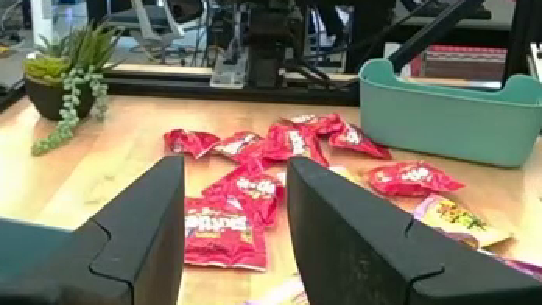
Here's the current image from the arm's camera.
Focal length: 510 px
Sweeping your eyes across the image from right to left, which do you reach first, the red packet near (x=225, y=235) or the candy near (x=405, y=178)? the candy
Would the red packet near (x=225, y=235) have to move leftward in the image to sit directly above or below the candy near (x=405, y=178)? no
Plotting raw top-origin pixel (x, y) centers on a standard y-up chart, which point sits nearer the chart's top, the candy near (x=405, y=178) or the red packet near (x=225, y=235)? the red packet
